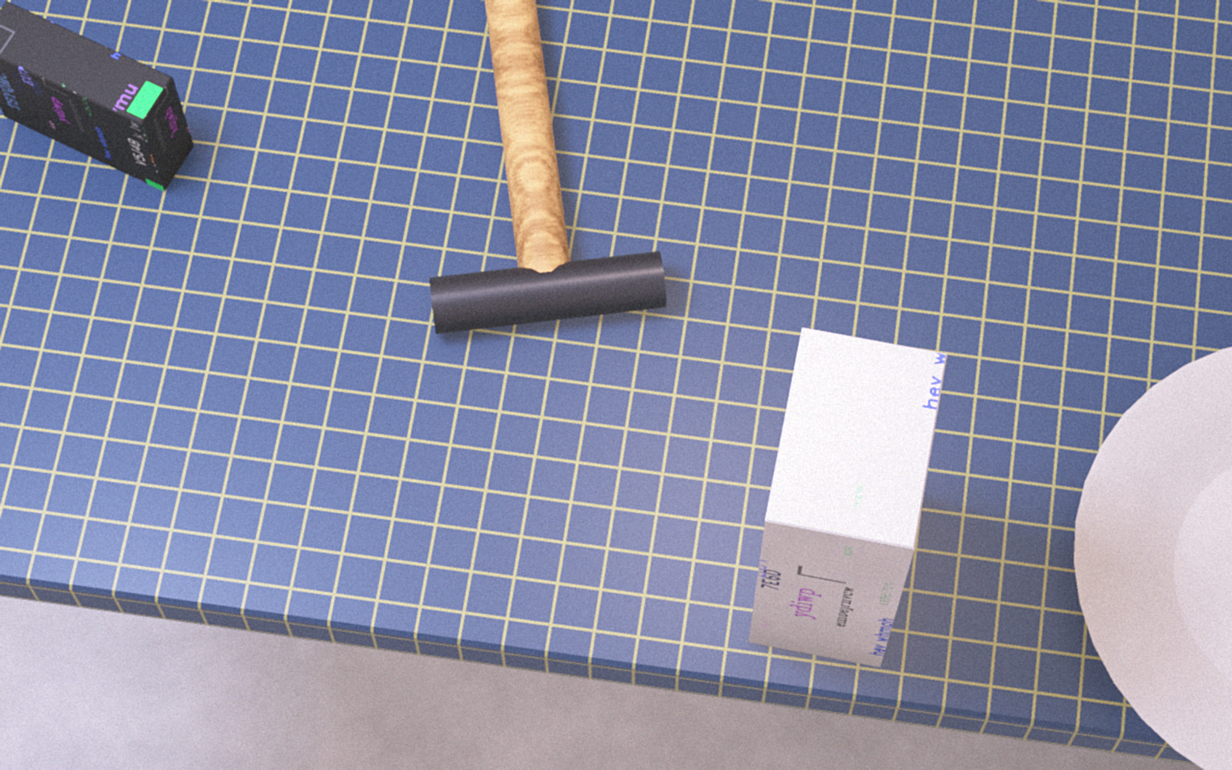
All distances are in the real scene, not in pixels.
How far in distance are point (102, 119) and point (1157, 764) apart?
38.25 inches

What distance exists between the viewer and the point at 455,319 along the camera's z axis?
1.264 meters

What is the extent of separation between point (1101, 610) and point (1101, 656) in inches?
0.89

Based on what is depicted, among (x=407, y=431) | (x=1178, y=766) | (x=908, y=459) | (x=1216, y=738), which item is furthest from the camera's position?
(x=1178, y=766)

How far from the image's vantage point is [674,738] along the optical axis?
1909 mm

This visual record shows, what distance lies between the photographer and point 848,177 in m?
1.315

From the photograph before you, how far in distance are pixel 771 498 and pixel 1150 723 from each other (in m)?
0.227

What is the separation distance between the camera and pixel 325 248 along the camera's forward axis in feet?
4.268

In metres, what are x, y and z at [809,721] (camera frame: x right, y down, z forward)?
(0.138, 0.239, 1.914)

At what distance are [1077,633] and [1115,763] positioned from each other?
0.710 meters

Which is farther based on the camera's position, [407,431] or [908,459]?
[407,431]

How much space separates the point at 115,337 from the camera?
128.3 cm

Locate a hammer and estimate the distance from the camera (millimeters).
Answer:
[537,211], 1280 millimeters

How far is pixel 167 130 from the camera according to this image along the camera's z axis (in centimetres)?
128.3

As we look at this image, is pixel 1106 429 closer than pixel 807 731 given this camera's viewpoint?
Yes

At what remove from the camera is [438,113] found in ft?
4.364

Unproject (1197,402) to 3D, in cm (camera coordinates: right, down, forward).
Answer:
(27.0, 0.8, 125.0)

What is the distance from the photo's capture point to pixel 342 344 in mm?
1281
